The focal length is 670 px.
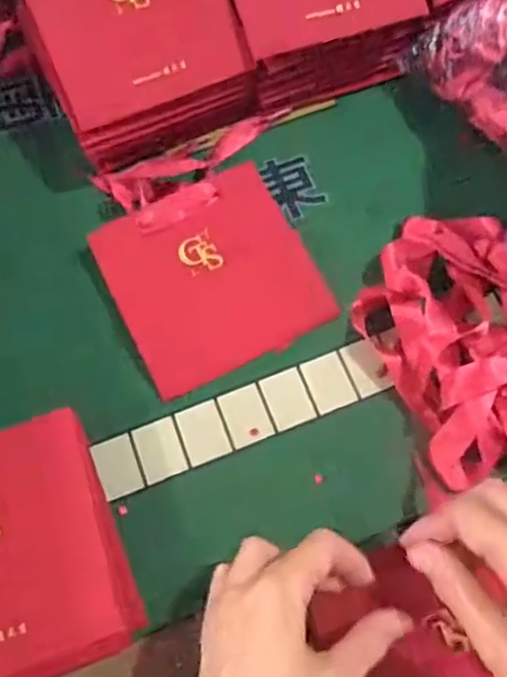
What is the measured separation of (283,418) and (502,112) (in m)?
0.277

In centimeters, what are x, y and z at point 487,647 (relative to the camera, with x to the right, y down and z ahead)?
(10.7, 14.1, 31.4)

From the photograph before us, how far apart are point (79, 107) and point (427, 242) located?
271mm

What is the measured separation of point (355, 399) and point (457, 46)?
279 millimetres

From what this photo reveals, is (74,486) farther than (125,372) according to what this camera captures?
No

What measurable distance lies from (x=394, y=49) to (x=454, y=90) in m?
0.064

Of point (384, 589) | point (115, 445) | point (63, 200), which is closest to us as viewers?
point (384, 589)

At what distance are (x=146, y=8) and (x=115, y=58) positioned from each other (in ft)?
0.149

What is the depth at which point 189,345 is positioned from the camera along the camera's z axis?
48.2 centimetres

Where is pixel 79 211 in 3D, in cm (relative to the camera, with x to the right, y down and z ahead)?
(-14.0, -10.3, 54.4)

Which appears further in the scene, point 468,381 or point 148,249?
point 148,249

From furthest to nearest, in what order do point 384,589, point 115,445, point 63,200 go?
point 63,200
point 115,445
point 384,589

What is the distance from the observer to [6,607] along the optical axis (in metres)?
0.400

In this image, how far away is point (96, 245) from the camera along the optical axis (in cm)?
49.2

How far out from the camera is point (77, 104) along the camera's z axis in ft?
1.585

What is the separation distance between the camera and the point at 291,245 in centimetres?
49.7

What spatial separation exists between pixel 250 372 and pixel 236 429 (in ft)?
0.138

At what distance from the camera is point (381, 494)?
0.443 meters

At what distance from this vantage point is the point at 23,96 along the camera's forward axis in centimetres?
58.0

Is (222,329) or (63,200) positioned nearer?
(222,329)

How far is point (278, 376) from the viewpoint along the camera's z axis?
47.7cm

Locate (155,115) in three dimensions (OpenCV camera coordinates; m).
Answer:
(-0.074, -0.169, 0.505)

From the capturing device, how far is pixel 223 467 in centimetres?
45.8
